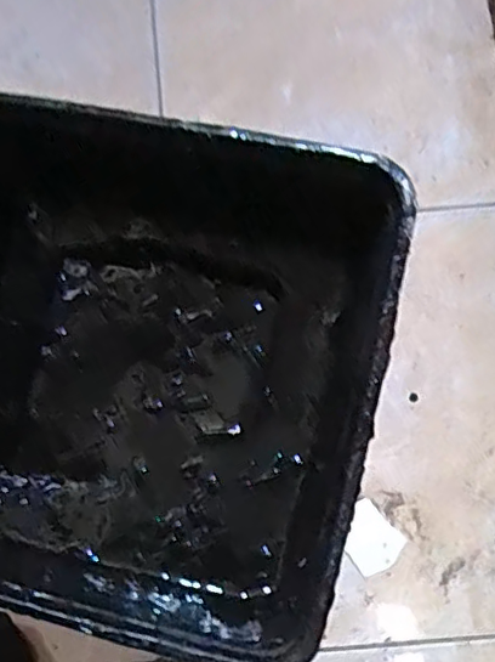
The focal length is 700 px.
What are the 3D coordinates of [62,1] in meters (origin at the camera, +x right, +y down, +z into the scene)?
(-0.229, -0.395, 0.897)

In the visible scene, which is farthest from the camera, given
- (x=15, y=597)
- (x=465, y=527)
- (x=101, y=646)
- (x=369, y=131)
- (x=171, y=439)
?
(x=369, y=131)

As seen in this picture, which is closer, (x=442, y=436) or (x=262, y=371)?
(x=262, y=371)

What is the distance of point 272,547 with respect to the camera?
30.8 cm

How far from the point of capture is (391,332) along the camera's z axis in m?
0.265

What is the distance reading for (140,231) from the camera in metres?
0.335

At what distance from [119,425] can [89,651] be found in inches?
13.10

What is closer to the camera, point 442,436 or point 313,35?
point 442,436

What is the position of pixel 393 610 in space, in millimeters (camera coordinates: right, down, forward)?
(127, 243, 595)

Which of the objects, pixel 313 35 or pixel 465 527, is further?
pixel 313 35

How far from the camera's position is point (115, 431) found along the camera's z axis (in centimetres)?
32.7

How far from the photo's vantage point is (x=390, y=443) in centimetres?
64.5

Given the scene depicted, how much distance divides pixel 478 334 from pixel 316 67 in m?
0.323

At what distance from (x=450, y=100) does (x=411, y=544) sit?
464 millimetres

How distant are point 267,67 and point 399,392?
1.175 feet

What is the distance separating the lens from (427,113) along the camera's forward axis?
0.786m

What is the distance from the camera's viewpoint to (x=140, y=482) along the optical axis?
0.321m

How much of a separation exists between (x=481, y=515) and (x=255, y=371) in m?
0.391

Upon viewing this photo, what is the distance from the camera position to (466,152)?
0.773 m

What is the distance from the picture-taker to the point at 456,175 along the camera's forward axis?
0.764 m

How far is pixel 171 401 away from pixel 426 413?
0.390m

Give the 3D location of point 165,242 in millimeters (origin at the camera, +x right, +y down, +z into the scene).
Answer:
(-40, -41, 338)

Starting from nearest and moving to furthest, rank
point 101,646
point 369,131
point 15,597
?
1. point 15,597
2. point 101,646
3. point 369,131
